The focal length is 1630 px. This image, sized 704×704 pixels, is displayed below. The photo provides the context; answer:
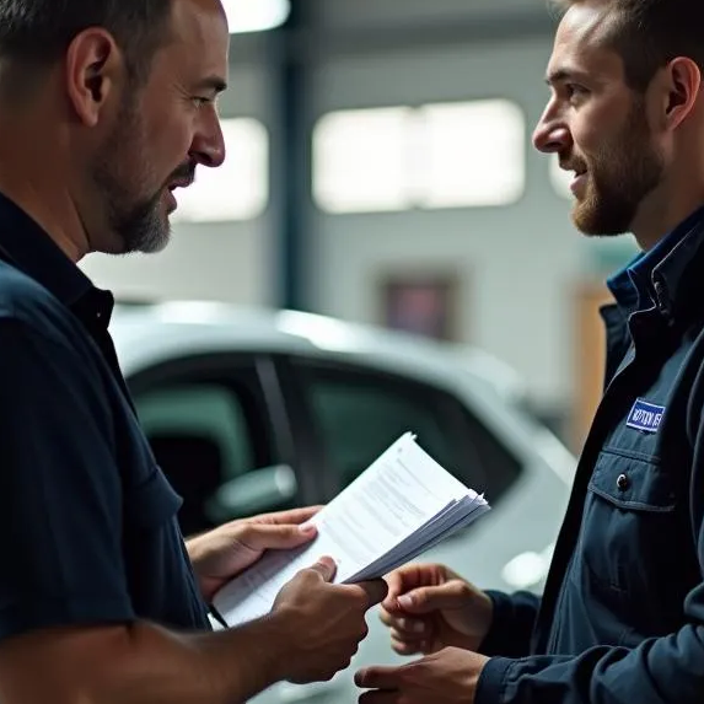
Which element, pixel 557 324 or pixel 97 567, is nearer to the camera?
pixel 97 567

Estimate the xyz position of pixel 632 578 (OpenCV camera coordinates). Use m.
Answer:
(0.27, 0.22, 1.58)

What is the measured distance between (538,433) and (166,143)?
248cm

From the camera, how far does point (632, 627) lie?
1.58m

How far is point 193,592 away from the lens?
1623 mm

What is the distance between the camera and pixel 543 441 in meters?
3.95

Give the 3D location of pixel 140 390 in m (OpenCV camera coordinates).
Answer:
(-0.39, 0.07, 3.01)

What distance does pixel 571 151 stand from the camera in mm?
1792

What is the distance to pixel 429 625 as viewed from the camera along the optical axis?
6.52ft

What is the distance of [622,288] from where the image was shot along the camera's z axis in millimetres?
1781

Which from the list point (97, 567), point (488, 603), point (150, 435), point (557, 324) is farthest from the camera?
point (557, 324)

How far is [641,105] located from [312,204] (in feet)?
42.2

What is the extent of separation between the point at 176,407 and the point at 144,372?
0.94 feet

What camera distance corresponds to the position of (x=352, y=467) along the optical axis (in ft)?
11.5

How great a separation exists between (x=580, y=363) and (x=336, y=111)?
3.08 meters

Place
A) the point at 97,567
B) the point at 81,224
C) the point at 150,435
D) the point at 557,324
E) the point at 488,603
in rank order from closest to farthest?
the point at 97,567 → the point at 81,224 → the point at 488,603 → the point at 150,435 → the point at 557,324

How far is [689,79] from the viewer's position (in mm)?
1684

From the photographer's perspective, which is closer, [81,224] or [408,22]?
[81,224]

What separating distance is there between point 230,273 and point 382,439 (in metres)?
11.5

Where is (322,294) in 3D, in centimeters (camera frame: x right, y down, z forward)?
(-26, -52, 1464)

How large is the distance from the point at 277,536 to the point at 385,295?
491 inches

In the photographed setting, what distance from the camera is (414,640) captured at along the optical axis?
200cm
